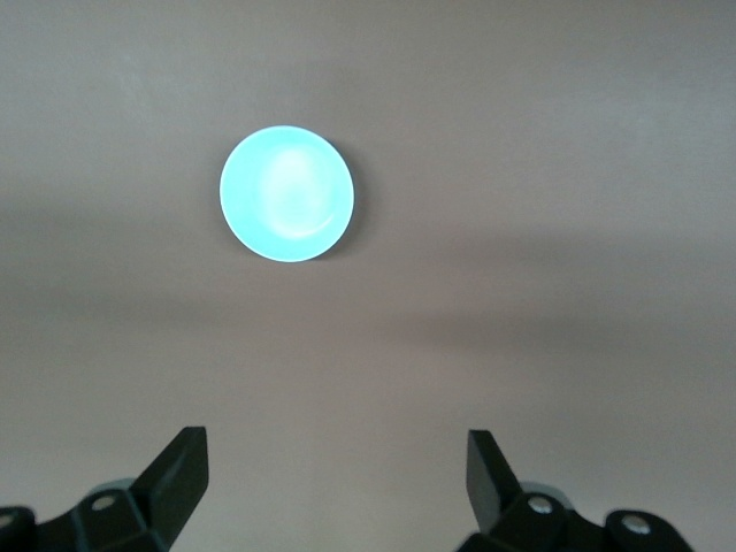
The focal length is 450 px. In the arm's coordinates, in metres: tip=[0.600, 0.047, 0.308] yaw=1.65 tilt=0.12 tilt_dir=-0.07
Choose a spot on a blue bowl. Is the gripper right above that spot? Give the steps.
Blue bowl: pixel (288, 192)
Where the gripper would land: (362, 267)
Offset right in the picture ≈ -0.071 m
Offset up in the picture ≈ 0.076 m
Picture right, in the arm's axes = (cos(yaw), sin(yaw)) = (cos(1.65), sin(1.65)) = (-0.079, 0.997)
Picture up, in the arm's axes = (-sin(yaw), cos(yaw)) = (-0.997, -0.079)
Move = offset right × picture right + offset up × picture up = -0.071 × (-0.079, 0.997) + 0.076 × (-0.997, -0.079) = (-0.070, -0.077) m
Target = tip + move = (0.600, 0.047) + (-0.070, -0.077) = (0.530, -0.030) m
Length of the move = √((-0.070)² + (-0.077)²) = 0.104 m
Lined up (within 0.02 m)? 0.104 ≥ 0.02, so no
